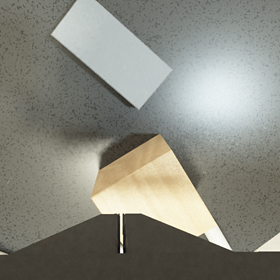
Range to the block at (152, 189)? Tell me briefly.
5.8 inches.
For this image, determine the depth of point (168, 137). Tell me briefly.
Looks like 7.5 inches.
What's the depth of point (106, 98) in this frame? Tell me briefly.
Roughly 7.2 inches.
How far is point (193, 89) from where the picture was taken? Tell me briefly.
Depth: 7.3 inches.
Range to point (53, 142)? Tell me briefly.
It's roughly 7.4 inches from the lens.
What is the distance between the block at (152, 189) and point (106, 98), measured point to point? Tell me briefly.
They're about 2.8 inches apart.
